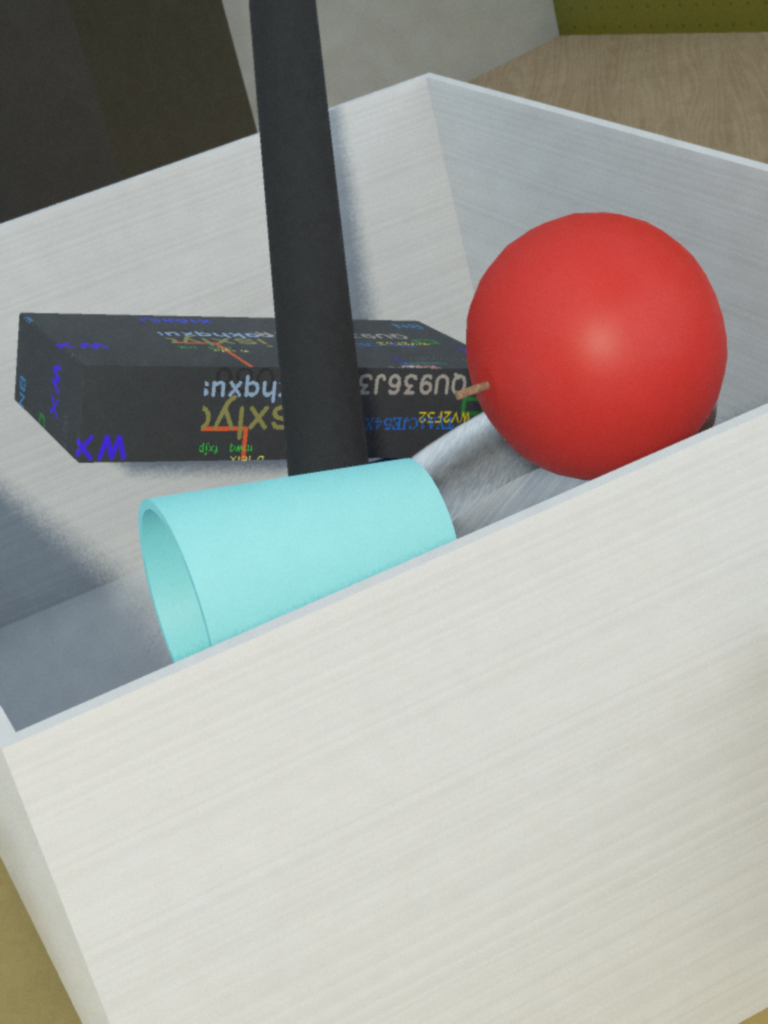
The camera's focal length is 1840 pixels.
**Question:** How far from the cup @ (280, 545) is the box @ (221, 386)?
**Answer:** 170mm

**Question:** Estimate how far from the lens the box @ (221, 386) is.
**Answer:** 657mm

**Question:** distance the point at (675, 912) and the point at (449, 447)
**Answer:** 219mm

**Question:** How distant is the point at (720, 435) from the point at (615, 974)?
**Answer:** 145mm

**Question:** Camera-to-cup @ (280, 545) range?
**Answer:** 498mm

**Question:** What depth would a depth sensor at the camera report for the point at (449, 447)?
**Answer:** 646mm

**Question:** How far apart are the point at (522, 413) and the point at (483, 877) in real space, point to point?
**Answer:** 144mm

